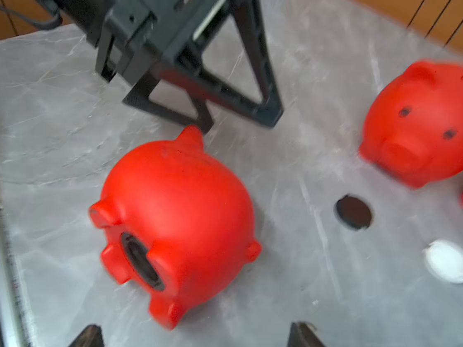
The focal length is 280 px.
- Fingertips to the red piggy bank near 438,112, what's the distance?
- Distance is 27.3 cm.
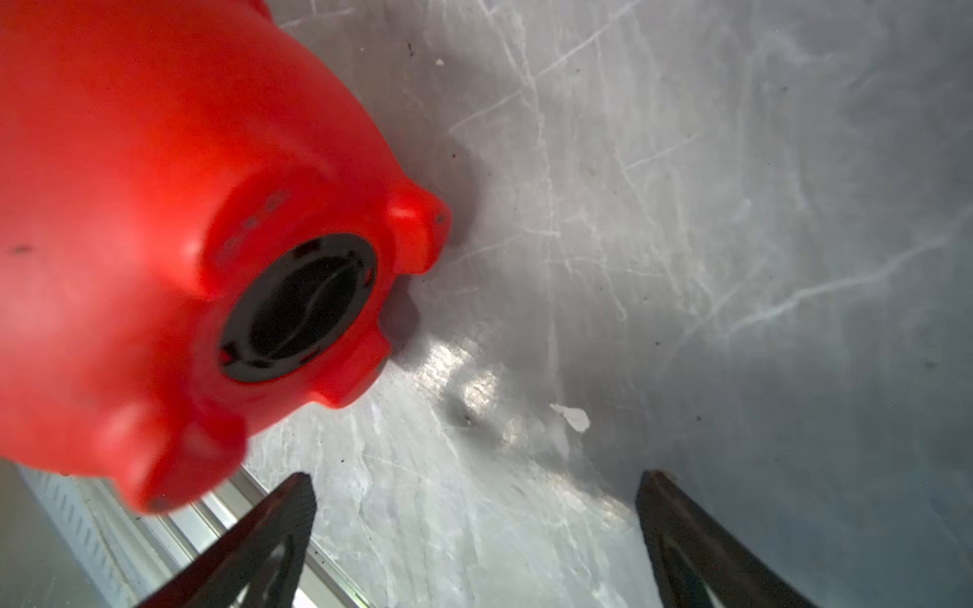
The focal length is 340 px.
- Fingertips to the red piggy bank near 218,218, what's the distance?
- Distance is 8.6 cm.
